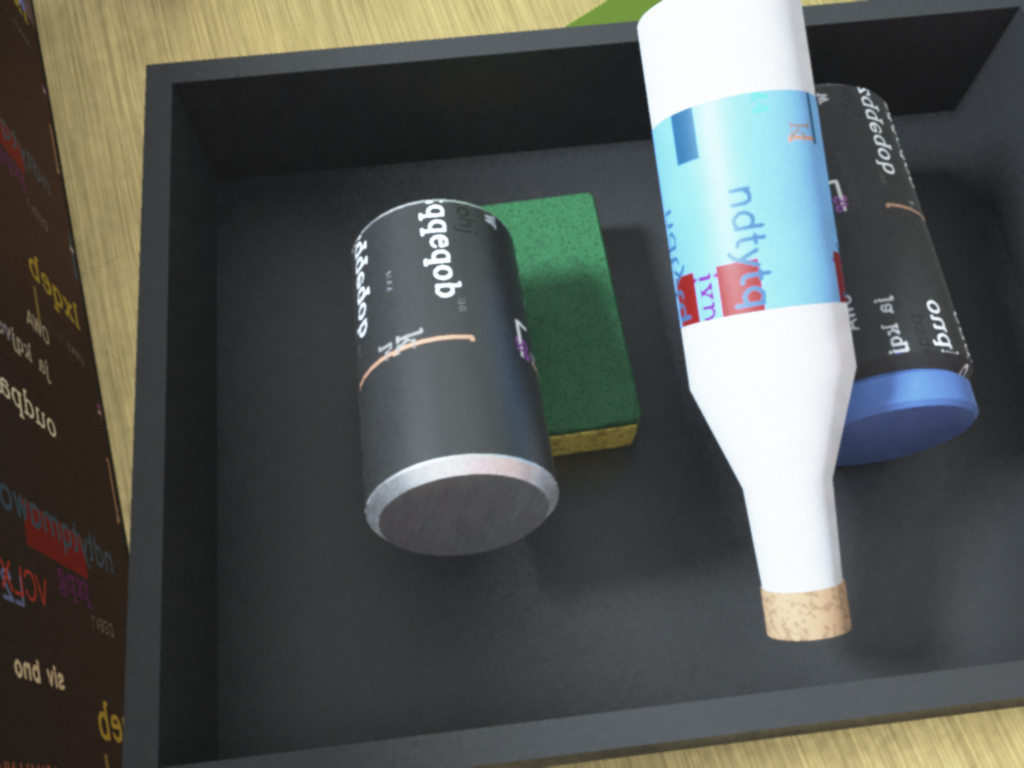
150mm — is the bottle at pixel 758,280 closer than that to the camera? No
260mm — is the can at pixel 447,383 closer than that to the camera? No
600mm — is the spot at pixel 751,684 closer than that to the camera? Yes
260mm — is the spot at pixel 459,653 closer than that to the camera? No
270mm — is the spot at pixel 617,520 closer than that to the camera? No
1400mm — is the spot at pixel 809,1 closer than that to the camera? Yes
